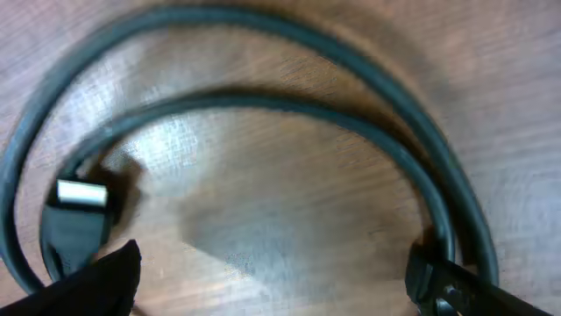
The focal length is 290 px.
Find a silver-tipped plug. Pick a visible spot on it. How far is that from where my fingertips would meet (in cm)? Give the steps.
Where the fingertips would meet: pixel (277, 262), depth ≈ 9.5 cm
Silver-tipped plug: pixel (81, 195), depth ≈ 9.9 cm
Forward = object depth − fingertip depth = 9.9 − 9.5 = 0.4 cm
Right of the fingertips ≈ -6.9 cm
Down from the fingertips ≈ -2.1 cm
Straight-line distance = √(forward² + right² + down²) = √(0.4² + (-6.9)² + (-2.1)²) = 7.2 cm
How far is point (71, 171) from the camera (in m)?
0.11
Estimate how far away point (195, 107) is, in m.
0.09
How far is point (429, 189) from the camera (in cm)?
8.6
